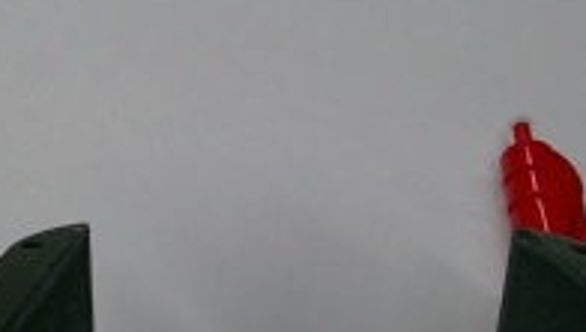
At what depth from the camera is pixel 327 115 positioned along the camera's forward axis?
0.172 m

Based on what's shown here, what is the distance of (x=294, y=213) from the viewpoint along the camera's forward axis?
0.494ft

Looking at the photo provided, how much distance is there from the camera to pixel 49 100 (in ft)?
0.583

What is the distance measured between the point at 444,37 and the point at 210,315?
0.107 meters

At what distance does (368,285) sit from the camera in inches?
5.44

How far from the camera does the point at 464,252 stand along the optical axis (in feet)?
0.471

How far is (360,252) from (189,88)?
69 millimetres

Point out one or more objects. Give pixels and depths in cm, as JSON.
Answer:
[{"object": "red pen", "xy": [542, 184], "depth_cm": 14.3}]

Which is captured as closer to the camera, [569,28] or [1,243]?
[1,243]

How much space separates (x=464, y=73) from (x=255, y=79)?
56 millimetres

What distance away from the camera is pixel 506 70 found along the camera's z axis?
0.596 feet

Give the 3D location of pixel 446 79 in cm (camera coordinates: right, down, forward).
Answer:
(4.0, -2.3, 18.0)

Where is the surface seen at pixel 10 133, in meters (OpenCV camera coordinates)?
(-0.076, -0.009, 0.170)

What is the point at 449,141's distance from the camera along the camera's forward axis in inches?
6.49

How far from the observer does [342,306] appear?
0.443 feet

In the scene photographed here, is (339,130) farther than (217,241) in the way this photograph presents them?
Yes

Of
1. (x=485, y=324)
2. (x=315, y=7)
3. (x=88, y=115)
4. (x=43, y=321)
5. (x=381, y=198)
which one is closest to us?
(x=43, y=321)

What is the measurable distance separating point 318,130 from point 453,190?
0.036 metres
